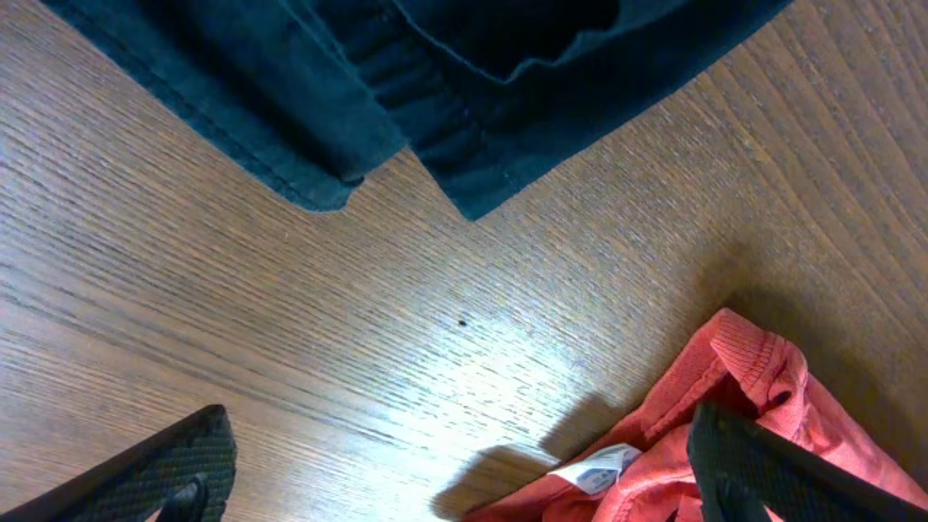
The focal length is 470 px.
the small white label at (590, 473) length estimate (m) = 0.03
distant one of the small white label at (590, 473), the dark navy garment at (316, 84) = small white label
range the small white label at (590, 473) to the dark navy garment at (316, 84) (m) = 0.19
